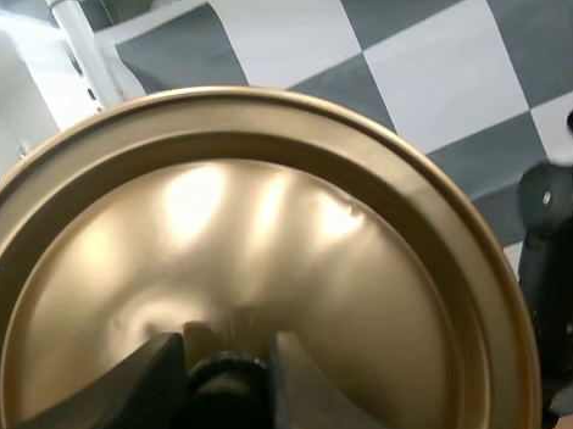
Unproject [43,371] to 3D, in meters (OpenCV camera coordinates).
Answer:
(-0.074, 0.048, 0.141)

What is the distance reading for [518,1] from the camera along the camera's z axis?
576 mm

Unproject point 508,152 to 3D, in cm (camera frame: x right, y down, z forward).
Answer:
(28.2, -7.8, 60.6)

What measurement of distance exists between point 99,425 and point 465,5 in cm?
64.6

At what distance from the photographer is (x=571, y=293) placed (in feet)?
1.134

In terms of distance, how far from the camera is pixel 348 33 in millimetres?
636

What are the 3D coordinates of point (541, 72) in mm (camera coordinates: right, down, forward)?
(308, -171, 581)

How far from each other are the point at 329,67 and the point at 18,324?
573mm

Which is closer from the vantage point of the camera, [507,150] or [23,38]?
[507,150]

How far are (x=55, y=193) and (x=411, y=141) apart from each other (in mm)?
554

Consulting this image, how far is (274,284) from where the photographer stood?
0.144m

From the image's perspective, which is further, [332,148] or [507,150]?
[507,150]

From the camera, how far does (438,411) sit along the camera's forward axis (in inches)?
5.59

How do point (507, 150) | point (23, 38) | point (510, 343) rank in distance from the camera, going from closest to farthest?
point (510, 343), point (507, 150), point (23, 38)

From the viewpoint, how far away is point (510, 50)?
0.586 meters

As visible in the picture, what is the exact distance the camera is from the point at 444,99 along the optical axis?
0.615m

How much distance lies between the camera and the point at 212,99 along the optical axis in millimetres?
149

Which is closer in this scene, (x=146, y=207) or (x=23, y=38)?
(x=146, y=207)

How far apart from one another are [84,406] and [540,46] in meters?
0.646

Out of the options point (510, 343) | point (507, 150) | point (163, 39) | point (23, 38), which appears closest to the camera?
point (510, 343)

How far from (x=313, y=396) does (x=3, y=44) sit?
5.141m

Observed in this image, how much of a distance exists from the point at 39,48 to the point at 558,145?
475.6cm

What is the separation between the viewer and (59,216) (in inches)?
5.68
